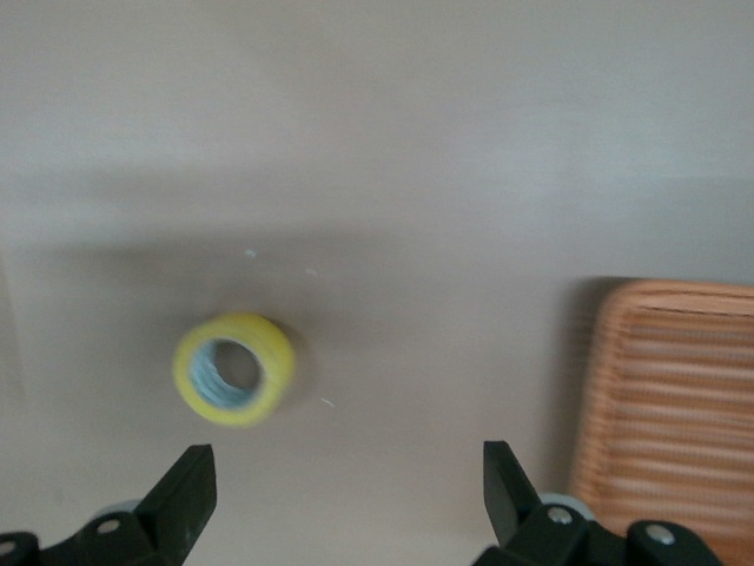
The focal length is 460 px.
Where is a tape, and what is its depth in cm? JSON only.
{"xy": [229, 406], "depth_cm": 45.3}
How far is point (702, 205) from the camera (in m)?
0.420
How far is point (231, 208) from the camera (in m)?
0.468
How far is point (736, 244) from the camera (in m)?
0.423
